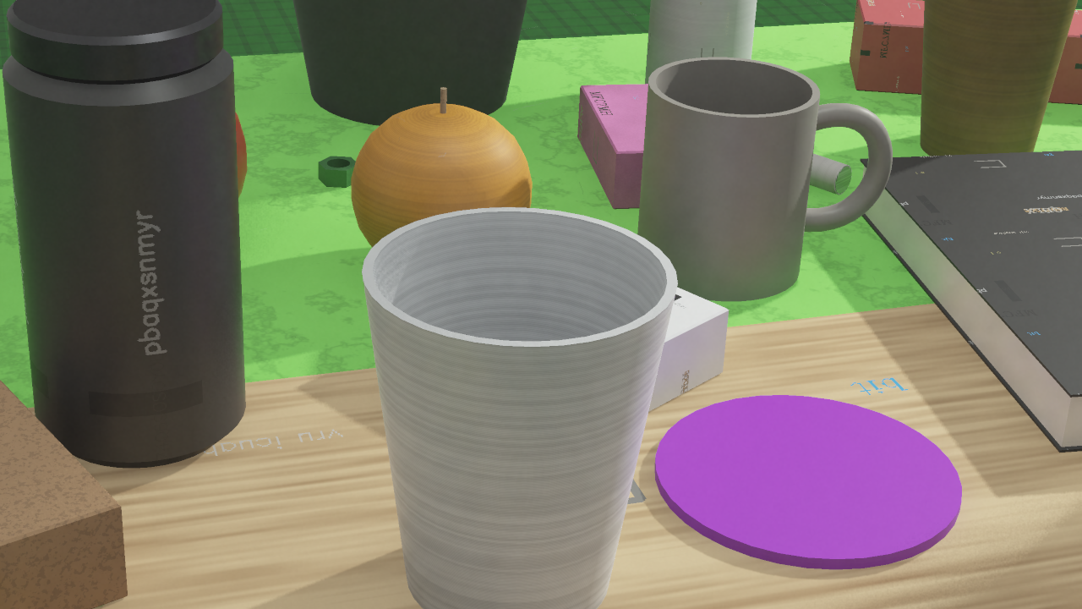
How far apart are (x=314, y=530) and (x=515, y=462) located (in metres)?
0.11

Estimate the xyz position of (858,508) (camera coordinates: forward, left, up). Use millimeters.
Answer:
(607, -104, -67)

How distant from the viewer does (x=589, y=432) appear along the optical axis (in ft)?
1.67

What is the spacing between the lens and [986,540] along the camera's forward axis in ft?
1.97

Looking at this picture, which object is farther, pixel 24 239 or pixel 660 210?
pixel 660 210

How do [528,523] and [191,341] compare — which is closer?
[528,523]

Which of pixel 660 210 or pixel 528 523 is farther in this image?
pixel 660 210

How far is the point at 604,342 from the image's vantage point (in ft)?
1.61

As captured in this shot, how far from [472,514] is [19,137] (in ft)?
0.61

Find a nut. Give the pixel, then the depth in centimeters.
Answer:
(336, 171), 82.9 centimeters

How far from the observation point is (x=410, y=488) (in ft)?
1.74

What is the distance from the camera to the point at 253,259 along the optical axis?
0.76 m

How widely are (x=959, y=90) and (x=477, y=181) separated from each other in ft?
0.89

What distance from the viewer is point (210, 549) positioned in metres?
0.58

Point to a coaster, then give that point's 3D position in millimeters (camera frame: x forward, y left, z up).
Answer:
(808, 482), at (620, -90, -60)

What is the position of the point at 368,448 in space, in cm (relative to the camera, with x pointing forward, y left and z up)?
(63.5, 5.9, -4.9)

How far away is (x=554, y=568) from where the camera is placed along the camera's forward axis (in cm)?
53.2

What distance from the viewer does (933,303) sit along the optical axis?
2.473ft

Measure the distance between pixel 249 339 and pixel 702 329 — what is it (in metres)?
0.17
